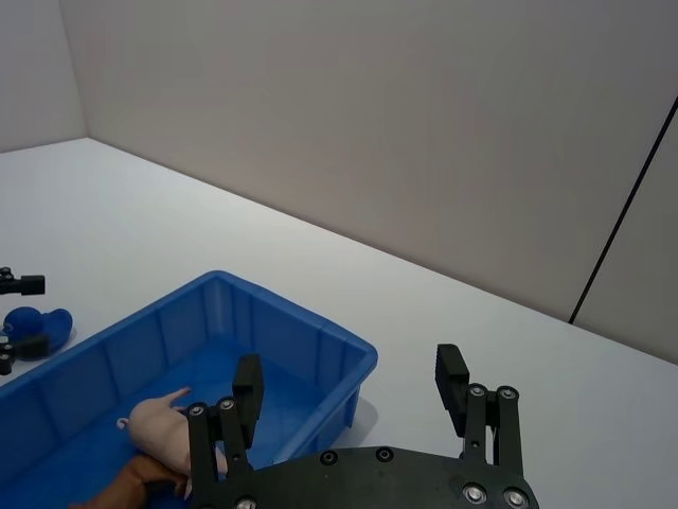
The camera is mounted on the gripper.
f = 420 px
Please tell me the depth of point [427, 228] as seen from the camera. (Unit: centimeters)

Estimated at 53.7cm.

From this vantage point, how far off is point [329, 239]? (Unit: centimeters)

Somewhere near 59.5cm.

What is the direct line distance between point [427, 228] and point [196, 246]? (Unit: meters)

~0.305m

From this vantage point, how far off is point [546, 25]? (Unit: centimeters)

Somewhere near 38.3cm.

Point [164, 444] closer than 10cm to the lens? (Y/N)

N

